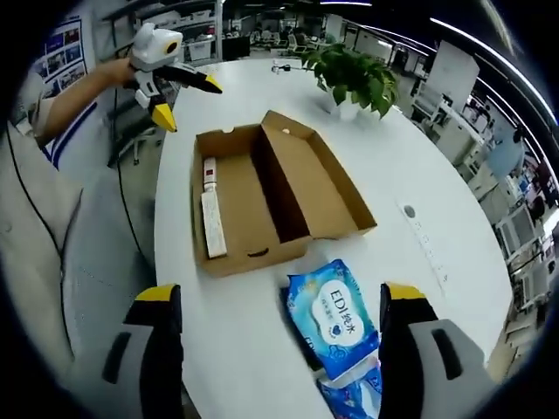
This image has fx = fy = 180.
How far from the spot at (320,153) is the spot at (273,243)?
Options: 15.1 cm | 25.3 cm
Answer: 25.3 cm
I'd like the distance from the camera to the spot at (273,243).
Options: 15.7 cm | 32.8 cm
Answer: 32.8 cm
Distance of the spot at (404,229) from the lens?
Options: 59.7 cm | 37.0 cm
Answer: 37.0 cm
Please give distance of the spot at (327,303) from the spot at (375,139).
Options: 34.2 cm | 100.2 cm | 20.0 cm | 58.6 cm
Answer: 58.6 cm
